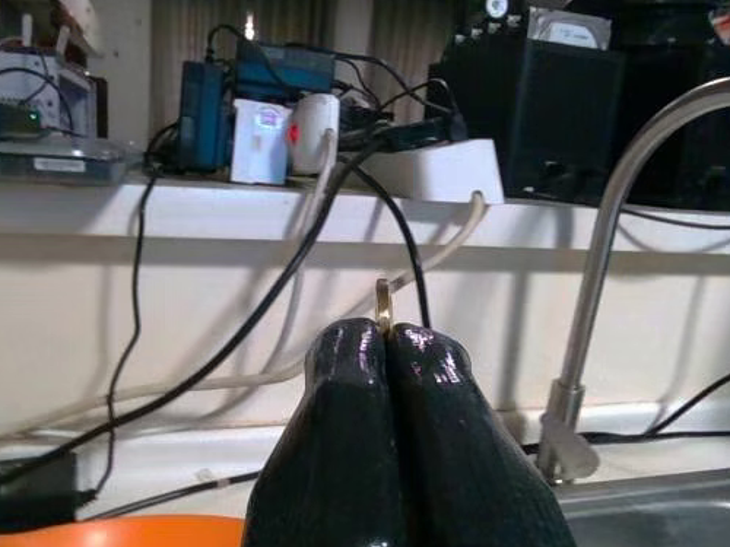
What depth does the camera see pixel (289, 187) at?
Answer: 48.8 cm
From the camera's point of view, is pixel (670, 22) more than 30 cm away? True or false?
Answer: true
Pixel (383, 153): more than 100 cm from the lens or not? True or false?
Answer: false
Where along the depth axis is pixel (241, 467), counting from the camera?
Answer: 48.5 cm
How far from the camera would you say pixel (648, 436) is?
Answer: 62.0 cm
